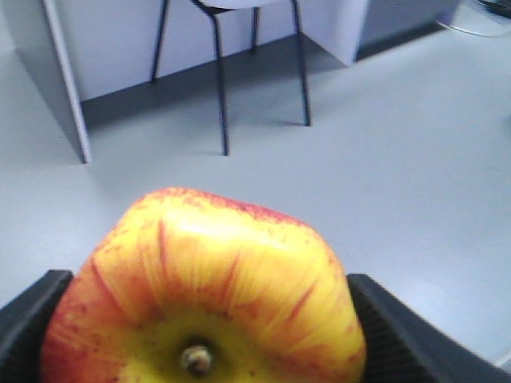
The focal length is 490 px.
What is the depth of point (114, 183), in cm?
160.7
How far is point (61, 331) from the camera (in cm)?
10.1
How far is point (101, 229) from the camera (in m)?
1.48
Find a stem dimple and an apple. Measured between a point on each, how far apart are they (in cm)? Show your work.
Stem dimple: at (196, 358), depth ≈ 10.7 cm
Apple: at (207, 323), depth ≈ 10.4 cm
Offset across the image ≈ 0.9 cm
Depth offset = 10.7 − 10.4 = 0.3 cm
Distance = √(offset across the image² + depth offset²) = √(0.9² + 0.3²) = 0.9 cm
